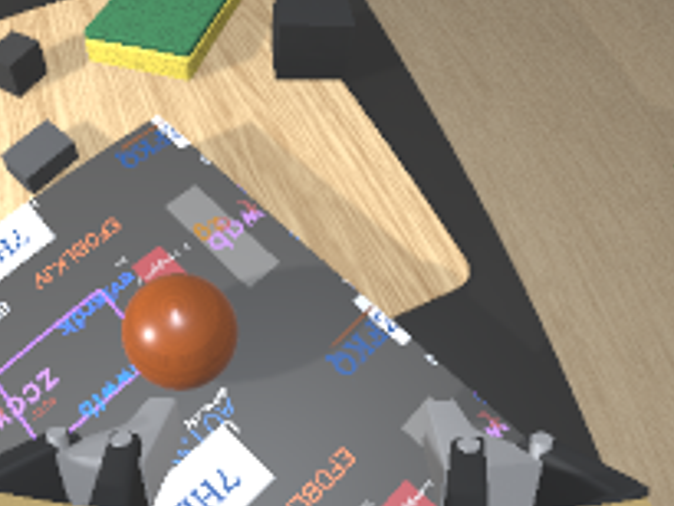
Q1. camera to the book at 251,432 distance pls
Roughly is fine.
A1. I'd estimate 19 cm.

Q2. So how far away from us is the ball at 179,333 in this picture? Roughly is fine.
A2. It's about 16 cm away.

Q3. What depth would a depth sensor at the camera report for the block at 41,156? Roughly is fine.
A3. I'd estimate 25 cm.

